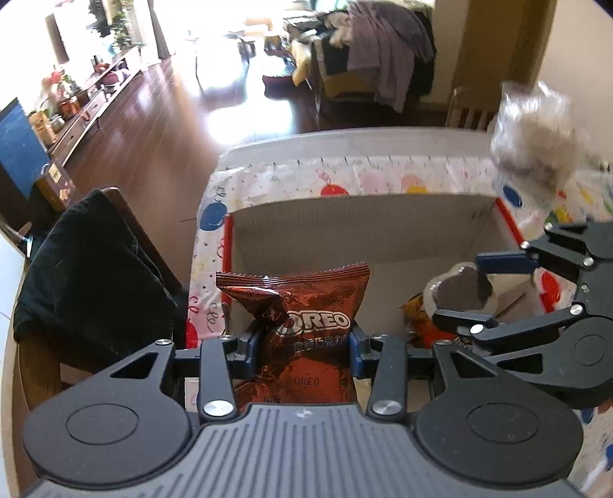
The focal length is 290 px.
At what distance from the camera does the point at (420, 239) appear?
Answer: Looks like 29.9 centimeters.
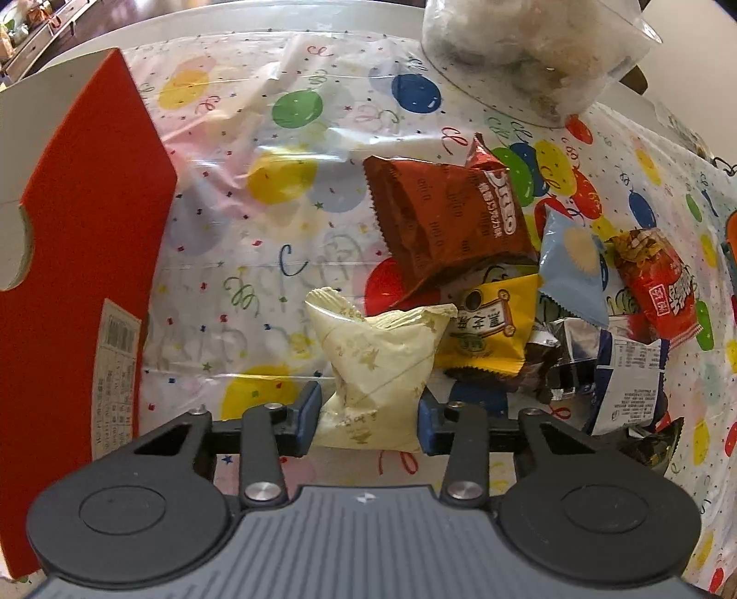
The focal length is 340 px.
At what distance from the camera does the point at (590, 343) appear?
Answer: Looks like 17.4 centimeters.
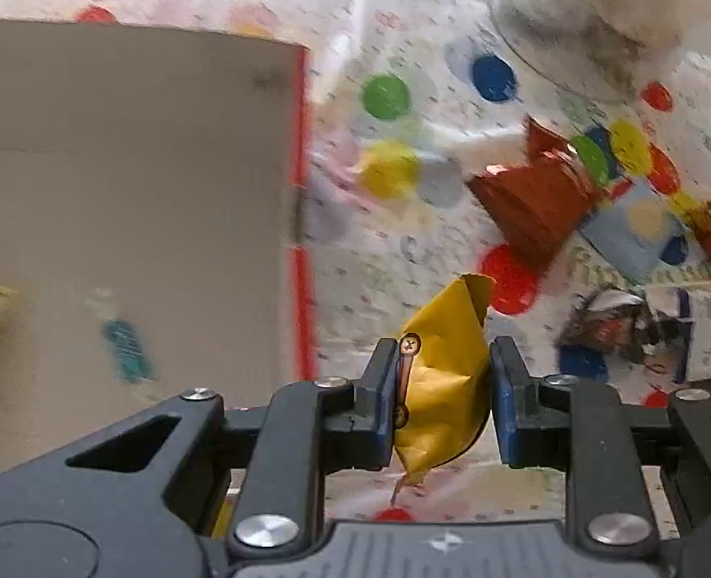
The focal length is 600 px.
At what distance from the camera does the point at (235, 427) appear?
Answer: Looks like 10.2 centimeters.
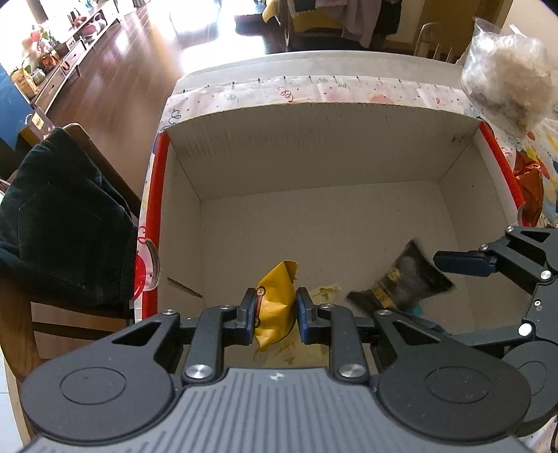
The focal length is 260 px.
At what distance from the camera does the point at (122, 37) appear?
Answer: Looks like 208.4 centimeters.
